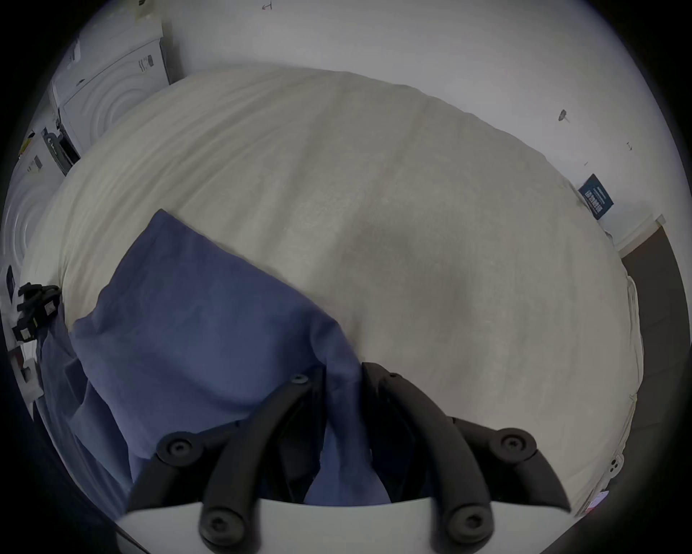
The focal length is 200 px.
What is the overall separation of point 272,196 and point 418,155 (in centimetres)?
15.8

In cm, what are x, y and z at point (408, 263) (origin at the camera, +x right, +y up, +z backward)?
(4.2, 0.9, -13.2)

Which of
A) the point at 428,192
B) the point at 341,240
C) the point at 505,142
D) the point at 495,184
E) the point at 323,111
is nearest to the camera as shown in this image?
the point at 341,240

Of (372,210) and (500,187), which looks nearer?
(372,210)

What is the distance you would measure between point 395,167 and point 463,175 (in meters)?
0.086

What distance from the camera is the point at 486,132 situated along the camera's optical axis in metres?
0.292

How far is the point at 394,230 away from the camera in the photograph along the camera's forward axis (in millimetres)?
140

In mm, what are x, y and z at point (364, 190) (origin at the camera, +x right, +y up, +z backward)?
(14, 69, -153)

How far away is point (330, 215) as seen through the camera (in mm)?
139

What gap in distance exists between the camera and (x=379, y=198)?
0.496ft

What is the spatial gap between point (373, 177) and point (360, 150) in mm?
43

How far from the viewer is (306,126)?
0.191 m

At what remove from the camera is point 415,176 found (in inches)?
6.69

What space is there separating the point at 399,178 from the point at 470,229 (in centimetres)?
7.7

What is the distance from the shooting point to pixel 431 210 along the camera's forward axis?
15.4 cm

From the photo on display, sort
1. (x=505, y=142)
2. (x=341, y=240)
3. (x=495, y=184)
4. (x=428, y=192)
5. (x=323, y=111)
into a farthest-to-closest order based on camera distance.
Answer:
1. (x=505, y=142)
2. (x=323, y=111)
3. (x=495, y=184)
4. (x=428, y=192)
5. (x=341, y=240)

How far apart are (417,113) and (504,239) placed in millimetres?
260

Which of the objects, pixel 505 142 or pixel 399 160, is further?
pixel 505 142

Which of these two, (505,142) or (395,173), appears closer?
(395,173)

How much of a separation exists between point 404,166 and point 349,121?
10.5 centimetres

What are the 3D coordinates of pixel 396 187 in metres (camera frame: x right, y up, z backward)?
(0.043, 0.076, -0.160)

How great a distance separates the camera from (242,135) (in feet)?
0.577

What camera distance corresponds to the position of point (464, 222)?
15.4 cm
